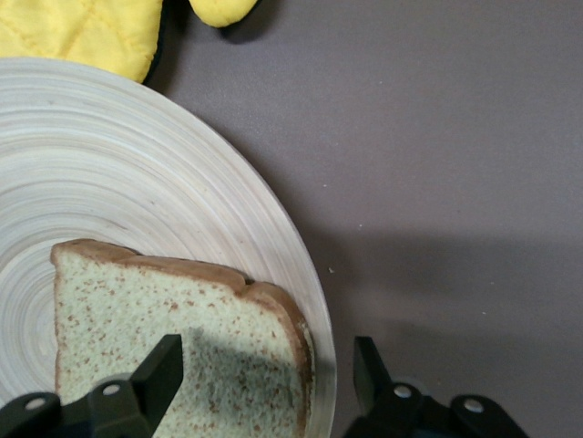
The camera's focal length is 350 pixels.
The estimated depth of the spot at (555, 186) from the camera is 18cm.
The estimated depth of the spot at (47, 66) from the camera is 16cm.
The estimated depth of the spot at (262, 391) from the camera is 15cm.
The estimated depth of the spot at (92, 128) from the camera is 17cm.
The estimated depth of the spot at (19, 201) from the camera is 19cm.
